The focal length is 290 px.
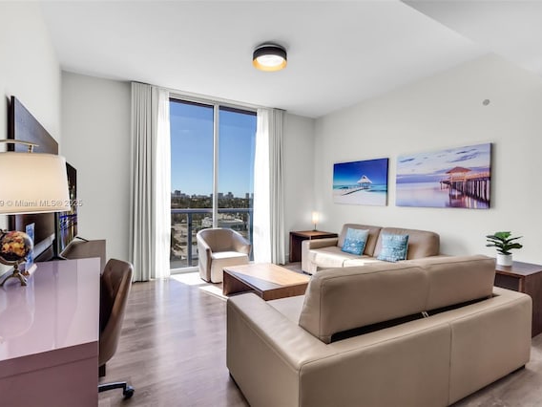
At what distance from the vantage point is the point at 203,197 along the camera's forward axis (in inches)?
191

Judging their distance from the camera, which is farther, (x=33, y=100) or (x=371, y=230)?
(x=371, y=230)

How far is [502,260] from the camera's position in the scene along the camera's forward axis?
9.25 ft

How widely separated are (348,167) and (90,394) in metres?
4.72

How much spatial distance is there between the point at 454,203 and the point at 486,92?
1.28 meters

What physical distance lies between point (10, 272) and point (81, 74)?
3.22 meters

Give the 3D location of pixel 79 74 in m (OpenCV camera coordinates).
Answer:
(-2.52, -1.70, 3.78)

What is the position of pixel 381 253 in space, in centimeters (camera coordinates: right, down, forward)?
(147, 67, 393)

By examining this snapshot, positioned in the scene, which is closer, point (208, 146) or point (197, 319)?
point (197, 319)

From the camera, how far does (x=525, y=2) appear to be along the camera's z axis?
1707 millimetres

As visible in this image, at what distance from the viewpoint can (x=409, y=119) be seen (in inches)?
161

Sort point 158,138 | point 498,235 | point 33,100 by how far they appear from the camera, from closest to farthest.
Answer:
point 33,100 → point 498,235 → point 158,138

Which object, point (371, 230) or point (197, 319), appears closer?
point (197, 319)

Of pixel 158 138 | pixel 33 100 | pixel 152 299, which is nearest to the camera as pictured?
pixel 33 100

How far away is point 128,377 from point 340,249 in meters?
3.33

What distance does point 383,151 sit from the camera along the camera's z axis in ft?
14.6

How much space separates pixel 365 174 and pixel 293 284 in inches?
101

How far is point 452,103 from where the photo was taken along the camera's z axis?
11.8ft

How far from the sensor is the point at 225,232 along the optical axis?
4.67m

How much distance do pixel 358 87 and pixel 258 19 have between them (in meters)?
2.12

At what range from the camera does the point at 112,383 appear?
6.01 ft

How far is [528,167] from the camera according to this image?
9.81 feet

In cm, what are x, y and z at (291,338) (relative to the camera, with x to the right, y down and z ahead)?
(10, 64, 138)
